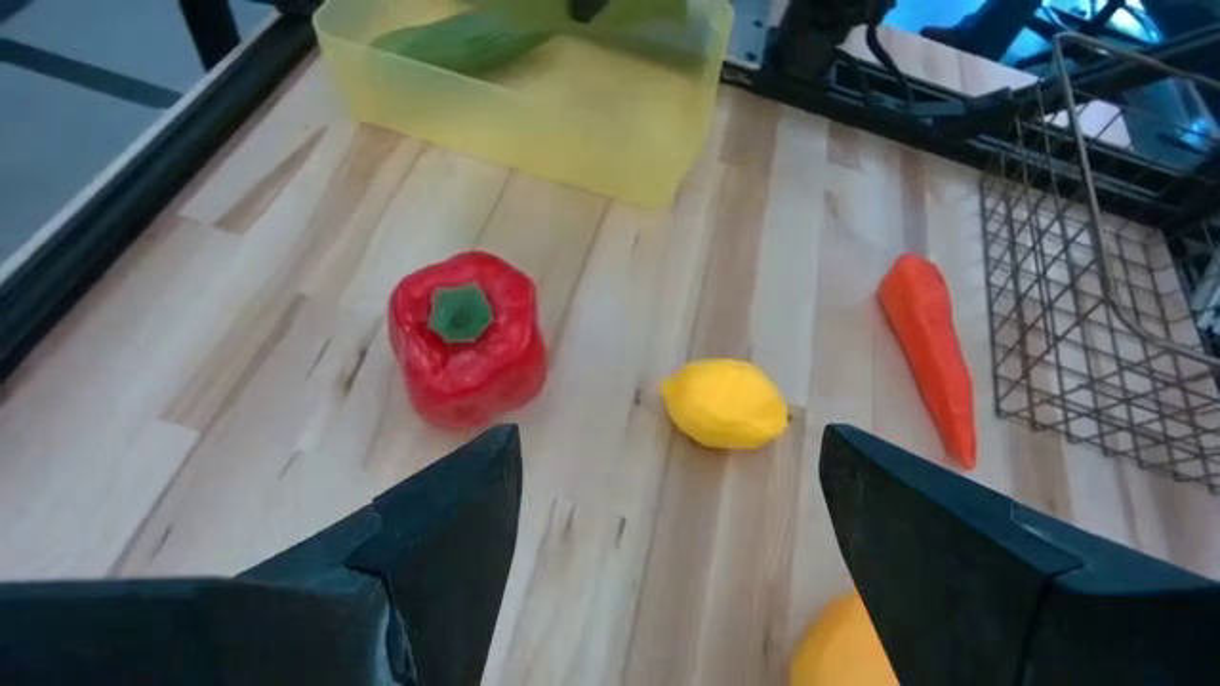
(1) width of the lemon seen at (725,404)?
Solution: approximately 7 cm
